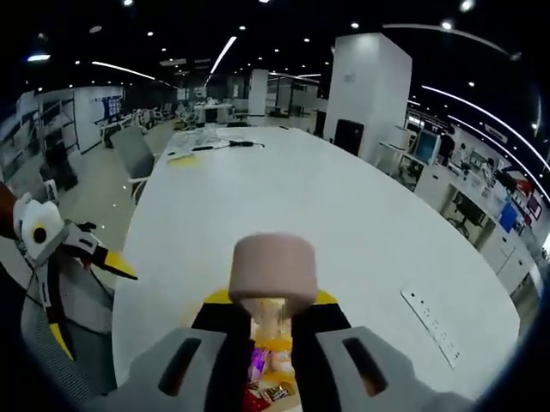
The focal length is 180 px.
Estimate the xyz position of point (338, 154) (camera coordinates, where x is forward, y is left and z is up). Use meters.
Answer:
(1.075, -0.418, 0.347)

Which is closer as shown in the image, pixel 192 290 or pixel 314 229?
pixel 192 290

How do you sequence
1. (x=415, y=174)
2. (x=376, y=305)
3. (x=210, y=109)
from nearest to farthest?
(x=376, y=305) → (x=415, y=174) → (x=210, y=109)

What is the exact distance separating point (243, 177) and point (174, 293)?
484 mm

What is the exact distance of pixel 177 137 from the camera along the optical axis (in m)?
1.110

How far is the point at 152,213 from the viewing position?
44.3 centimetres

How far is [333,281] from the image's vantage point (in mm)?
329

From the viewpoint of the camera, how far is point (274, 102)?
6002 mm

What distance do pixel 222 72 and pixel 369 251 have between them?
23.688ft

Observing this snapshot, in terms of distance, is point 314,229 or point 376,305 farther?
point 314,229

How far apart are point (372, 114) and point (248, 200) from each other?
2.580 m

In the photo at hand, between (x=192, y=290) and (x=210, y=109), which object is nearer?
(x=192, y=290)

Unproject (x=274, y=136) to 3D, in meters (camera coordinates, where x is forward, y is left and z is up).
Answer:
(1.272, -0.013, 0.528)

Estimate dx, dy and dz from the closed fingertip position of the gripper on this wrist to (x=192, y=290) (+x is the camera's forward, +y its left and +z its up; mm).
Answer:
(154, 156, -94)

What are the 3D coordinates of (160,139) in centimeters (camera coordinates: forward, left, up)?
(381.4, 291.3, 178.4)

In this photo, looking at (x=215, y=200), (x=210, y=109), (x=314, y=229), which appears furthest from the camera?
(x=210, y=109)

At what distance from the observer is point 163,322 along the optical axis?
218 millimetres

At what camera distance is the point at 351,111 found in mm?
2424

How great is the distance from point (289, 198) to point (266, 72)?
21.871ft

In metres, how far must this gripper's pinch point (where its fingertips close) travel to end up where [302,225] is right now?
0.346

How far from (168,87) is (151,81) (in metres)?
0.771

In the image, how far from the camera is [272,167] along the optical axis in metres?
0.767

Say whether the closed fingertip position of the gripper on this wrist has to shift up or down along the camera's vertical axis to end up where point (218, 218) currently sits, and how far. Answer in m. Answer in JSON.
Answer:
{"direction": "up", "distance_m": 0.029}

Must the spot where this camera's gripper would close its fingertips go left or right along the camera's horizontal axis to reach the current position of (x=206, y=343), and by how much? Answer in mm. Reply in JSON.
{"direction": "left", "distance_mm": 34}

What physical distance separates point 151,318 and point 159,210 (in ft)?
1.063

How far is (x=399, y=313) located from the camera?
25.5cm

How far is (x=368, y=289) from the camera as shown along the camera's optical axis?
0.310 metres
